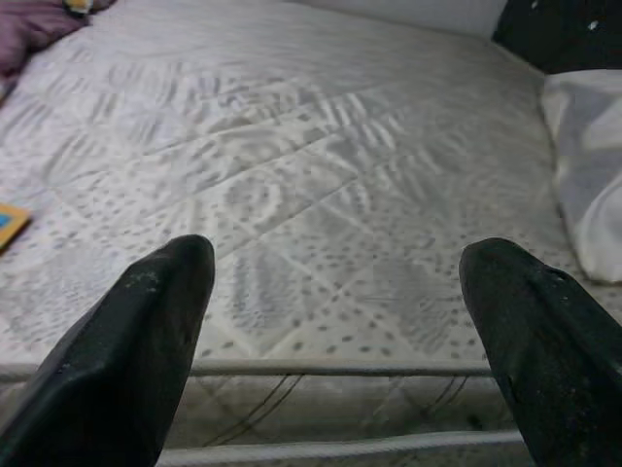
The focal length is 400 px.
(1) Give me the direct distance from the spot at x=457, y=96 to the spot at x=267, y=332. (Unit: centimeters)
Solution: 74.5 cm
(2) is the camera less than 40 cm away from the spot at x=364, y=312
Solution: Yes
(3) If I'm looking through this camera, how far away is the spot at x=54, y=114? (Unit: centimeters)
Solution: 49.6 cm
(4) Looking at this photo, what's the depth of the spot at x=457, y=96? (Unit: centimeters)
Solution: 85.3 cm
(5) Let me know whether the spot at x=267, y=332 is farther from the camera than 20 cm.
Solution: Yes
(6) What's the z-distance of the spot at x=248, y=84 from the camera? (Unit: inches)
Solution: 26.5 in
